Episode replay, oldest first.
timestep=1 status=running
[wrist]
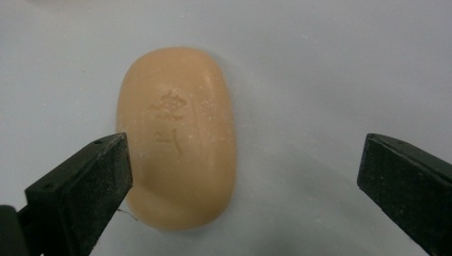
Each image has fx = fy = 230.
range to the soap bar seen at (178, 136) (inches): 4
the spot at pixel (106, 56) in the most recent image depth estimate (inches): 5
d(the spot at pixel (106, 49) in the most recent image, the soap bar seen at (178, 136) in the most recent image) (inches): 3
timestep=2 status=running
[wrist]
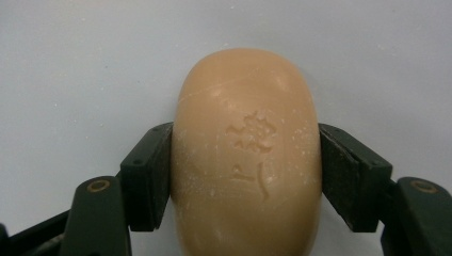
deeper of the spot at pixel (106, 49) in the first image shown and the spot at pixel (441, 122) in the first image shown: spot at pixel (106, 49) in the first image shown
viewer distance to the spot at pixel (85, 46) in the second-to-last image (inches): 6
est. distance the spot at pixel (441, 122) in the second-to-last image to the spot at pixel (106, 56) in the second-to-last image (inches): 7
